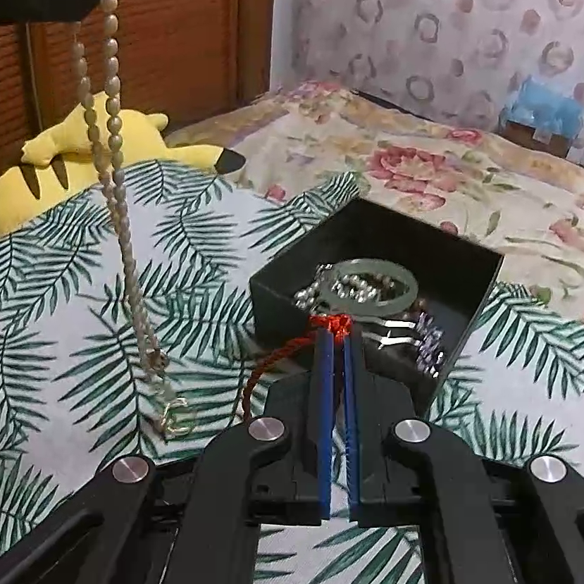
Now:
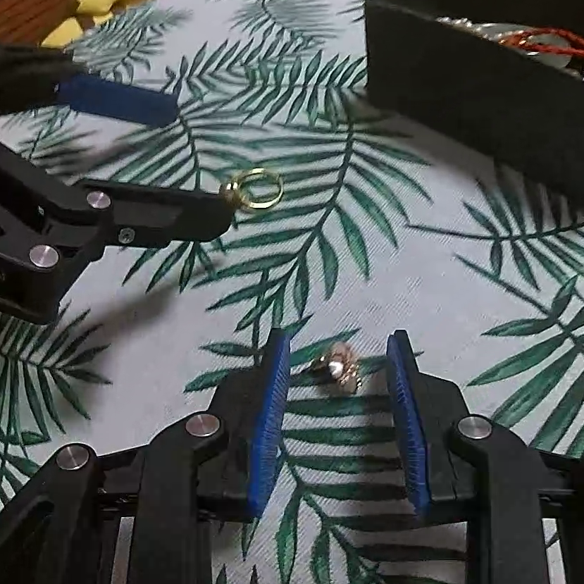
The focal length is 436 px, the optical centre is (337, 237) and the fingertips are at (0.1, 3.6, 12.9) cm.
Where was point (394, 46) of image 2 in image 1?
[268, 313]
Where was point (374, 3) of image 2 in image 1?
[251, 283]
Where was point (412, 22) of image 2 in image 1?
[280, 303]
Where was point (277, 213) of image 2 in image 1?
[193, 435]
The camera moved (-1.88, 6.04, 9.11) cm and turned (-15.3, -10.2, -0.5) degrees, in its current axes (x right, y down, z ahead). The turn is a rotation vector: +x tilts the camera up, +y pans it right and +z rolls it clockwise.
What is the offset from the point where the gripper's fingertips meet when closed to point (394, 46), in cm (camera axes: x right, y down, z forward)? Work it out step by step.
Match in image 1: (268, 313)
Lens distortion: too large to triangulate
Depth by eye ≈ 18.0 cm
Right of the camera ≈ 2.5 cm
Down from the camera ≈ -8.5 cm
Offset = (right, down, depth) - fingertips = (2.5, -8.5, 18.0) - (0.1, 3.6, 12.9) = (2.4, -12.1, 5.1) cm
If I closed now, would that point be between the fingertips? no
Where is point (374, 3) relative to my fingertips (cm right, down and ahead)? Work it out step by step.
Match in image 1: (251, 283)
Lens distortion: too large to triangulate
Depth by eye ≈ 17.0 cm
Right of the camera ≈ 1.6 cm
Down from the camera ≈ -10.2 cm
Offset = (right, down, depth) - fingertips = (1.6, -10.2, 17.0) - (0.1, 3.6, 12.9) = (1.5, -13.8, 4.1) cm
If I closed now, would that point be between the fingertips? no
